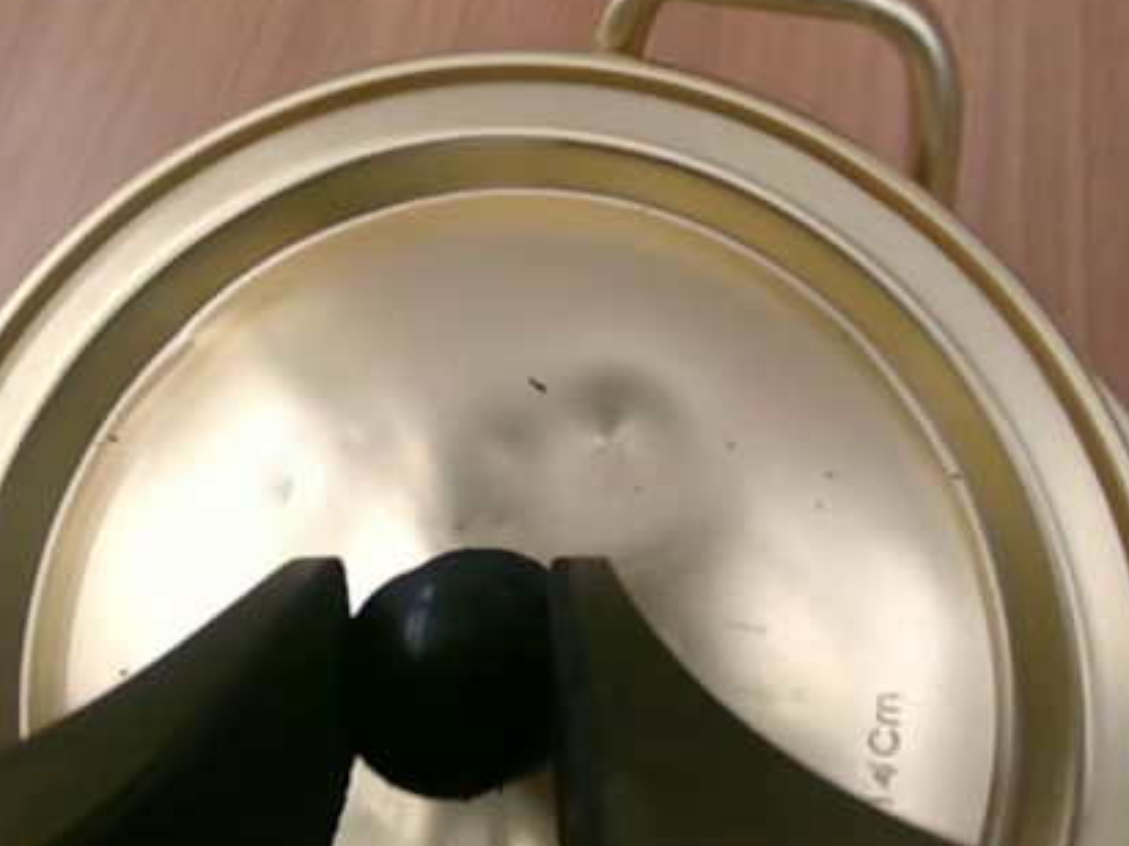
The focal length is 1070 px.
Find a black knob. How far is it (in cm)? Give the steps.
Pixel: (451, 641)
Opposite edges: (449, 553), (449, 797)
Span in the image = 797 − 553 = 244 px
Physical span ≈ 2.6 cm
Depth = focal length × physical span / span in the image = 1070 × 2.6 / 244 = 11.4 cm
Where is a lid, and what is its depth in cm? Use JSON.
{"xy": [542, 306], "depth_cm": 14.5}
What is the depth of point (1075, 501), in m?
0.125
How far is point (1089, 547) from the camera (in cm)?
12.3
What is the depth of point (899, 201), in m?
0.138
